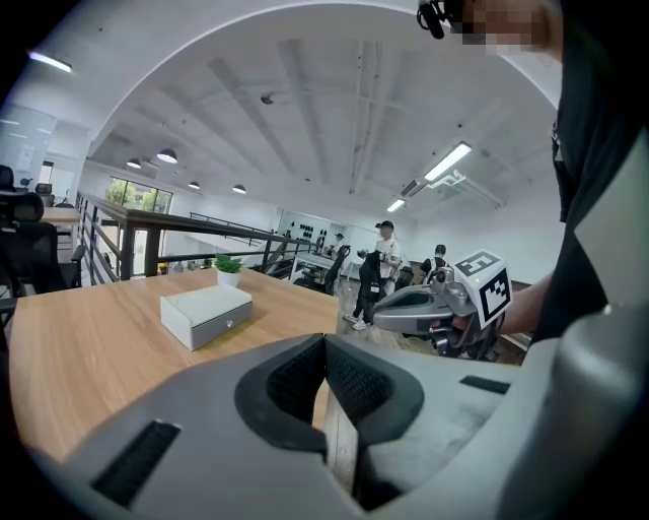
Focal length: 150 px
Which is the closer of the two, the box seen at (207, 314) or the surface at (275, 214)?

box seen at (207, 314)

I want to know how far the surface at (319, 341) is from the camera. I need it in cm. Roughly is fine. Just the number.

10

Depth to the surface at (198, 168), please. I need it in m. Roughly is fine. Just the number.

4.52

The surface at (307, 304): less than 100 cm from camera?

yes

